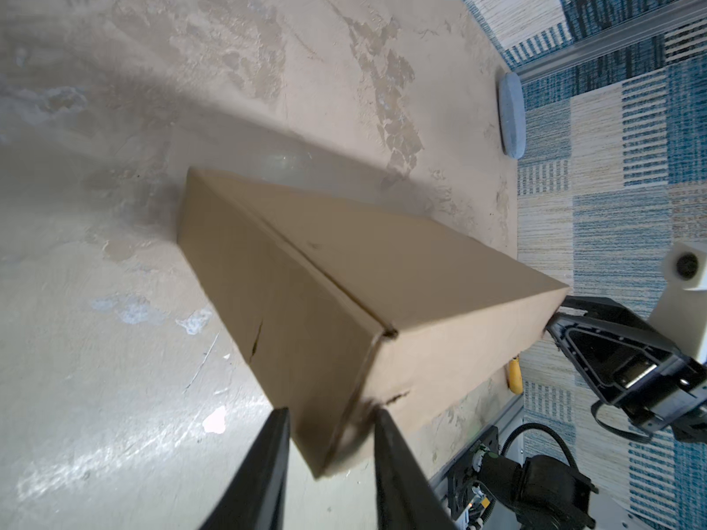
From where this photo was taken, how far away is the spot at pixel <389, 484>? Roughly 2.8 inches
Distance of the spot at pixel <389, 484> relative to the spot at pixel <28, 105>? Roughly 8.6 inches
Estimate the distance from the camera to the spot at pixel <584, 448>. Roughly 28.1 inches
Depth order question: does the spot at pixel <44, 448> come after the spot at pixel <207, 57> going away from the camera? Nope
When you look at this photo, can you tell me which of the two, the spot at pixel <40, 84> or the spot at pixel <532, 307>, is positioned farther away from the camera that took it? The spot at pixel <532, 307>
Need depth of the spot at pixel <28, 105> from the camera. Roughly 5.2 inches
